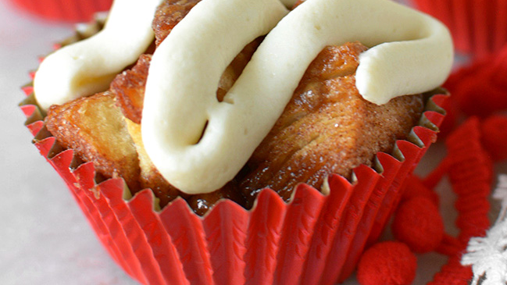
The camera is separated from pixel <64, 82> by 21.9 cm.
Depth-wise, of pixel <1, 124> and the red cupcake liner at <238, 233>, the nearer is the red cupcake liner at <238, 233>.
The photo places pixel <33, 1> at a depth of 31.0 cm.
